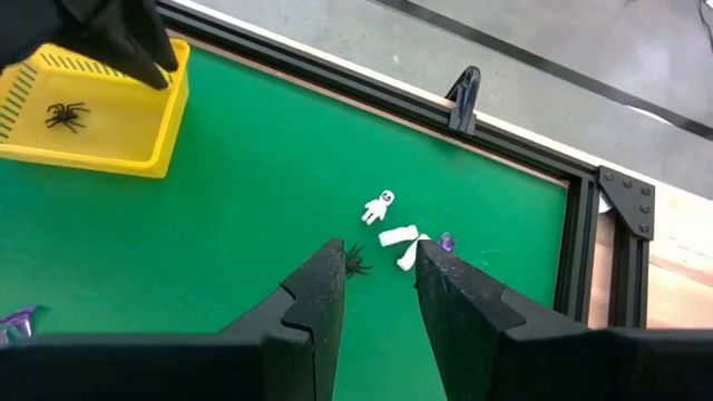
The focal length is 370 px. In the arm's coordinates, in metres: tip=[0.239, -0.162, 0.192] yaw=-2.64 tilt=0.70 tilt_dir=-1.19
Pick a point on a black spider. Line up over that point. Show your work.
Black spider: pixel (65, 115)
Going straight down, the gripper lands at: (343, 300)
Error right in the image: about -0.244 m
Error up in the image: about 0.151 m
Image right, in the arm's axes = (cos(yaw), sin(yaw)) = (cos(-2.64), sin(-2.64)) = (-0.877, -0.481)
Image up, in the arm's axes = (-sin(yaw), cos(yaw)) = (0.481, -0.877)
Move = error right * image right + error up * image up = -0.244 * (-0.877, -0.481) + 0.151 * (0.481, -0.877) = (0.287, -0.015) m
Goal = tip + move = (0.239, -0.162) + (0.287, -0.015) = (0.526, -0.177) m
Distance to move = sqrt(0.287^2 + (-0.015)^2) = 0.287 m
Lined up already (within 0.02 m)? 0.287 >= 0.02, so no
